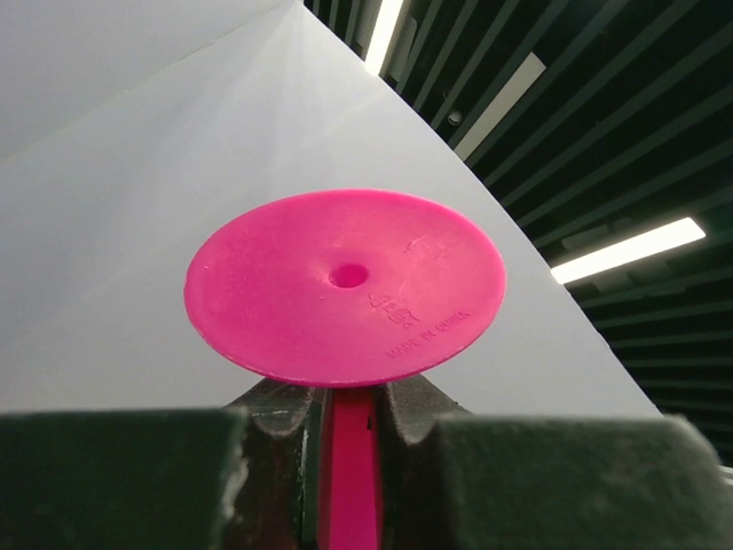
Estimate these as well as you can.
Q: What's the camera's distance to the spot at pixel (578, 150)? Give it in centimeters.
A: 198 cm
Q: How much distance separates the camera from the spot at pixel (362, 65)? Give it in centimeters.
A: 74 cm
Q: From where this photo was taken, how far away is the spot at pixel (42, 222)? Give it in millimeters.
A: 619 mm
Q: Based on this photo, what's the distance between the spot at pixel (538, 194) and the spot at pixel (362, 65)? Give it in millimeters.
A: 1866 mm
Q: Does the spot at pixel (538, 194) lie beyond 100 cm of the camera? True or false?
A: True
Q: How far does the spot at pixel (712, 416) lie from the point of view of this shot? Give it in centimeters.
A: 229 cm
